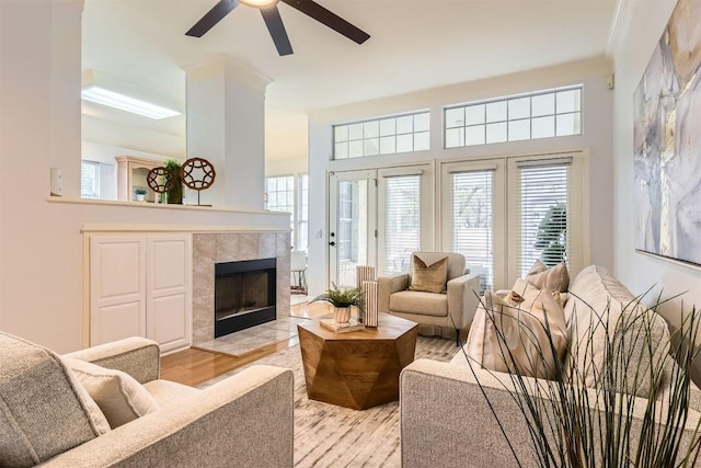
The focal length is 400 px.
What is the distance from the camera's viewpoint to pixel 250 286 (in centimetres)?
458

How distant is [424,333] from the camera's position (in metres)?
4.05

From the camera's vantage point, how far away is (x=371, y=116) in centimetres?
542

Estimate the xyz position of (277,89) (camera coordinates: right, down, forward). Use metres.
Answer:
(-0.90, -1.78, 4.88)

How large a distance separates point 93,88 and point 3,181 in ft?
8.12

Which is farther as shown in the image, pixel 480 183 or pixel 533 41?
pixel 480 183

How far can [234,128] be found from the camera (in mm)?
4250

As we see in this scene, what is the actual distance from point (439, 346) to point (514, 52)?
116 inches

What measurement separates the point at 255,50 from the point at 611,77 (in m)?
3.56

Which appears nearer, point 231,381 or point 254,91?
point 231,381

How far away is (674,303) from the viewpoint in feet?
5.67

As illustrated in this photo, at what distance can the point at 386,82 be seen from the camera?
185 inches

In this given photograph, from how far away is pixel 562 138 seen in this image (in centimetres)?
428

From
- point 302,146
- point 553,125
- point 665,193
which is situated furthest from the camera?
point 302,146

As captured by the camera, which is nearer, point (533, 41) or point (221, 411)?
point (221, 411)

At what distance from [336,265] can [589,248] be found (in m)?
3.13

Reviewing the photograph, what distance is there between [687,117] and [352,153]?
4.46 metres

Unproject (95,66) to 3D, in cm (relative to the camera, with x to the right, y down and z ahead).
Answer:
(-262, -172, 408)

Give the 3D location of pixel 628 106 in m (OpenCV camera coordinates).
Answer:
(2.12, -0.97, 3.03)

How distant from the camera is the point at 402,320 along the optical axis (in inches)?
109

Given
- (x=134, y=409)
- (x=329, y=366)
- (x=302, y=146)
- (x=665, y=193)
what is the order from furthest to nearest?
(x=302, y=146)
(x=329, y=366)
(x=665, y=193)
(x=134, y=409)

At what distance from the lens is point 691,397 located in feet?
3.52

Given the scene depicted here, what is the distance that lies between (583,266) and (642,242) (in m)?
1.94
